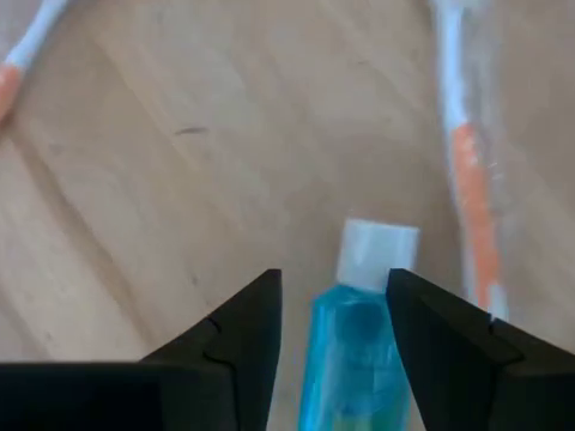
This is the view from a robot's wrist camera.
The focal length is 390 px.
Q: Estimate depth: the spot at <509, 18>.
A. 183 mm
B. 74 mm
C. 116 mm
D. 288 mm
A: C
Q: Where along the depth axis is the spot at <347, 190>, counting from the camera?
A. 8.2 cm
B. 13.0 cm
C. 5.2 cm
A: B
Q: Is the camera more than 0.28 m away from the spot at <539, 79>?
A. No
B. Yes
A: A
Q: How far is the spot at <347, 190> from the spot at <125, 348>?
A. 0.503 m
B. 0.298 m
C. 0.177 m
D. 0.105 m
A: D
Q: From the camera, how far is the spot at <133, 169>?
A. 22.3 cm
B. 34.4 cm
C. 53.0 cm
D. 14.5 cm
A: D
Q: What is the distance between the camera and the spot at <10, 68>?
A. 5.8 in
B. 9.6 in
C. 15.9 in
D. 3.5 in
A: A
